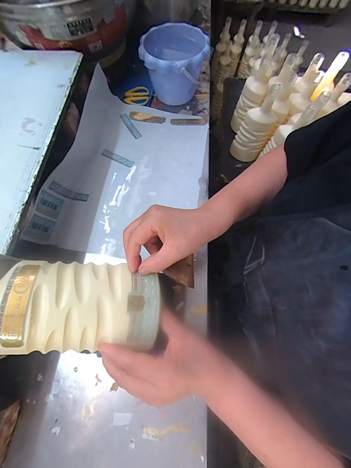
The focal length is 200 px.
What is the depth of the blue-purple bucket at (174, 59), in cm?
49.2
